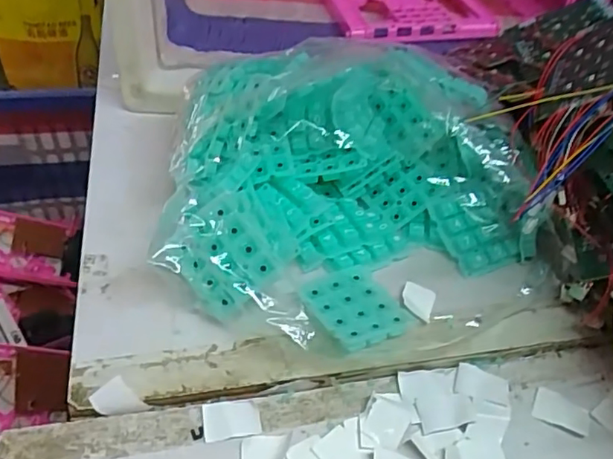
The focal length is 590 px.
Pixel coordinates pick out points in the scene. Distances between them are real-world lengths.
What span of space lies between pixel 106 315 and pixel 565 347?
0.28 metres

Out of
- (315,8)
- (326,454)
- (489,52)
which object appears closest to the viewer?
(326,454)

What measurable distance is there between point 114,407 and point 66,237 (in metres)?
0.68

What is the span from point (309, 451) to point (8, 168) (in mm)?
952

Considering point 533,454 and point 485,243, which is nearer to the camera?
point 533,454

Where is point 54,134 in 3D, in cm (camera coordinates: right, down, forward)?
(-43.7, -16.6, 102.3)

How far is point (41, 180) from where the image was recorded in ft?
3.56

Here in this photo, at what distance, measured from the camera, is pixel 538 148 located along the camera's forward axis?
1.240ft

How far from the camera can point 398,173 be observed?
1.380 ft

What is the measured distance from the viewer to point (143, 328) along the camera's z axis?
0.34m

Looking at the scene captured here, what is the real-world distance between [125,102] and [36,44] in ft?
4.00

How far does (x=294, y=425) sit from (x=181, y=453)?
0.06 m

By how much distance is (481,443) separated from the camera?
30.6 centimetres

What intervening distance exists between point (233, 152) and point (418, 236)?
0.14 meters

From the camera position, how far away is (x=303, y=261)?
14.83 inches

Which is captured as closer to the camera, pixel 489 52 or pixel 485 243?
pixel 485 243

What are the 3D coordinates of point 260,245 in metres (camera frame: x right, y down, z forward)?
(-0.026, 0.009, 0.340)

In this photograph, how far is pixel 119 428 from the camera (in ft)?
1.01

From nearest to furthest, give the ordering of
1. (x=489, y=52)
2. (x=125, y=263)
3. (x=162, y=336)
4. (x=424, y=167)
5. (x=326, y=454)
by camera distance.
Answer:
(x=326, y=454) → (x=162, y=336) → (x=125, y=263) → (x=424, y=167) → (x=489, y=52)

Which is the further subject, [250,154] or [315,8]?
[315,8]

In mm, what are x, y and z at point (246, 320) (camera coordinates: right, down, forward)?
(-34, 52, 334)

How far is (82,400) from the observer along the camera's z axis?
304mm

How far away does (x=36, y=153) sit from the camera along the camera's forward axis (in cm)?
104.4
